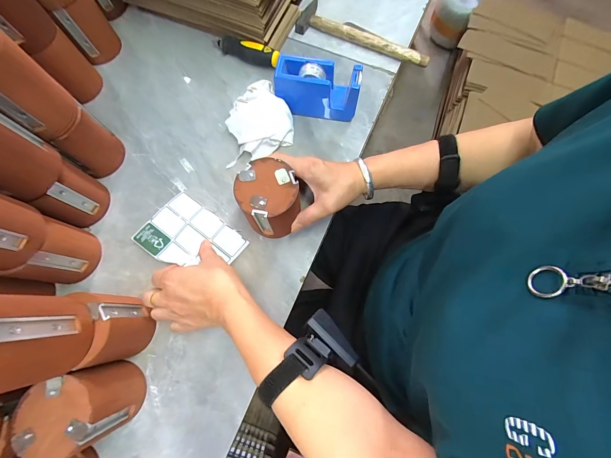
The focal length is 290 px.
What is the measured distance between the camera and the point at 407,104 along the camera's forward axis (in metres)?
1.243

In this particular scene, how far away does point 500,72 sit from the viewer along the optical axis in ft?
3.421

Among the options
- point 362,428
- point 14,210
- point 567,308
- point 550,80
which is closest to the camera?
point 567,308

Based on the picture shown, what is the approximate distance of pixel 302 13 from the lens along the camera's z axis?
0.541m

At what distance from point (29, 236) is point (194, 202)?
0.192 m

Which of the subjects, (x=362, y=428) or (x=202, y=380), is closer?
(x=362, y=428)

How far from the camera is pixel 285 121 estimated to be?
1.529 feet

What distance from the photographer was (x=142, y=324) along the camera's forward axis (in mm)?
369

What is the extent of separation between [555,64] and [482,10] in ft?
1.103

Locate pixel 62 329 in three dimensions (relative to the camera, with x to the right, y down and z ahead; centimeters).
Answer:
(-22.6, 9.4, 27.2)

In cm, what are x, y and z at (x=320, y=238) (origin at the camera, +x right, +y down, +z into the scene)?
(2.3, 1.4, 43.5)

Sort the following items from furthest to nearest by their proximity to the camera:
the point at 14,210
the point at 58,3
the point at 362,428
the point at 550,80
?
the point at 550,80, the point at 58,3, the point at 14,210, the point at 362,428

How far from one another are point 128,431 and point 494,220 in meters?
0.472

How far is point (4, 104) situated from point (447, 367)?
1.624 feet

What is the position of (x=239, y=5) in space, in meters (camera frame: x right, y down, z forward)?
(-0.102, -0.345, 0.452)

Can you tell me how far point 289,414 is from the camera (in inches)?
10.39

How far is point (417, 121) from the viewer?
126.5 centimetres

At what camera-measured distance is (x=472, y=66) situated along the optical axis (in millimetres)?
1041

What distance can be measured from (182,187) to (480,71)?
1113 millimetres

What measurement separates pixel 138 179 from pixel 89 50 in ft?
0.811

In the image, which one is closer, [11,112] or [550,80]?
[11,112]

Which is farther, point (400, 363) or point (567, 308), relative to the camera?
point (400, 363)

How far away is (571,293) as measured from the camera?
0.547 feet
